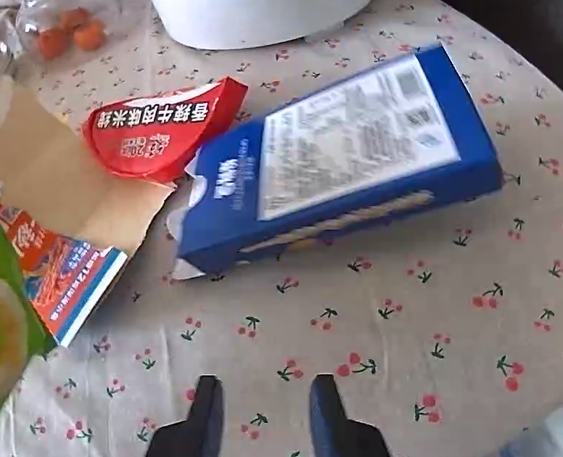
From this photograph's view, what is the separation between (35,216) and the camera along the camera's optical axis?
28.8cm

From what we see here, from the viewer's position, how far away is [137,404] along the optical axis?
8.50 inches

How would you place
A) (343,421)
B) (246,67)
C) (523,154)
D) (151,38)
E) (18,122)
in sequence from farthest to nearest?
(151,38) > (246,67) > (18,122) > (523,154) > (343,421)

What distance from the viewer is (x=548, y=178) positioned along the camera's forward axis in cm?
24.3

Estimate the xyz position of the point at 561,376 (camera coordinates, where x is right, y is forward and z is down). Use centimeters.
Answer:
(13.6, 17.6, 6.7)

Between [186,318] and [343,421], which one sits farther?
[186,318]

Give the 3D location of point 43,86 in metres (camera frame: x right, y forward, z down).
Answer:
(-0.272, 0.448, -0.171)

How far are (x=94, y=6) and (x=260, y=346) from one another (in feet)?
1.386

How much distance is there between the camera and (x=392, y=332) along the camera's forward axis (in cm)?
21.1

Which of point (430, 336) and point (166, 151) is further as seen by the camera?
point (166, 151)

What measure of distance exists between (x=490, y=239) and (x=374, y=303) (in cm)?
7.5

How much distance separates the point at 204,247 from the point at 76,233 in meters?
0.137

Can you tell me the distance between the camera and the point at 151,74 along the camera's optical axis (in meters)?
0.398

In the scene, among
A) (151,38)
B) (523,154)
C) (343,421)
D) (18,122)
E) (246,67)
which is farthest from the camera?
(151,38)

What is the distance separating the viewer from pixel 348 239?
247mm

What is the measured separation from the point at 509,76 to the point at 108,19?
41.6 cm

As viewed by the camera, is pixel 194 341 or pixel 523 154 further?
pixel 523 154

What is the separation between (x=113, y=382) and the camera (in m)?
0.226

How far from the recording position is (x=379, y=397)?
19.4 cm

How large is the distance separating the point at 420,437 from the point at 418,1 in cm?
38.9

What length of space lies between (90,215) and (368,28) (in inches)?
11.18

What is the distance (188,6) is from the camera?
33.9 cm

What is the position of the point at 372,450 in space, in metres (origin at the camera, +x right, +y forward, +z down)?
(0.019, 0.083, 0.046)
